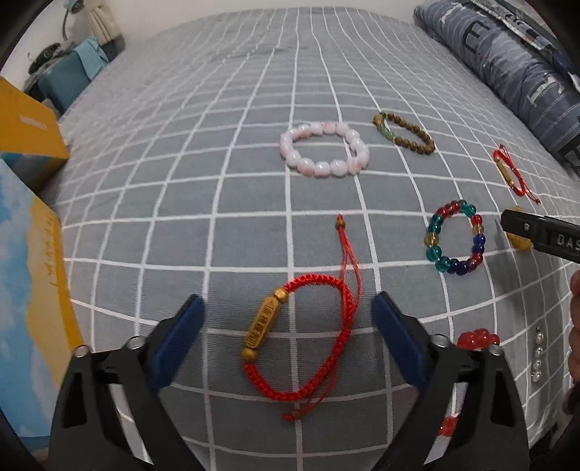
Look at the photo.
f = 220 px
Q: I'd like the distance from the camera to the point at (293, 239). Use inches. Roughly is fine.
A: 5
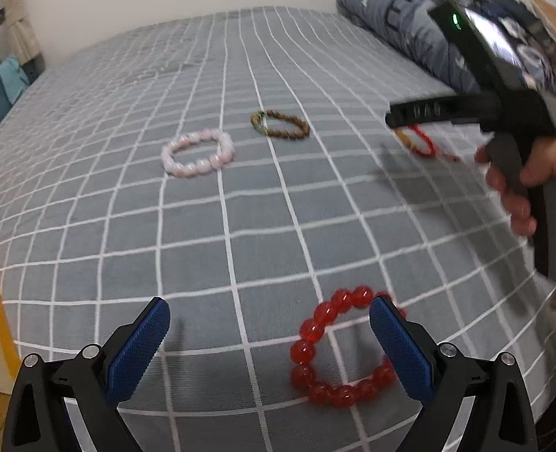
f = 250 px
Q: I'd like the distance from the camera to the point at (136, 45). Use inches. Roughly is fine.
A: 23
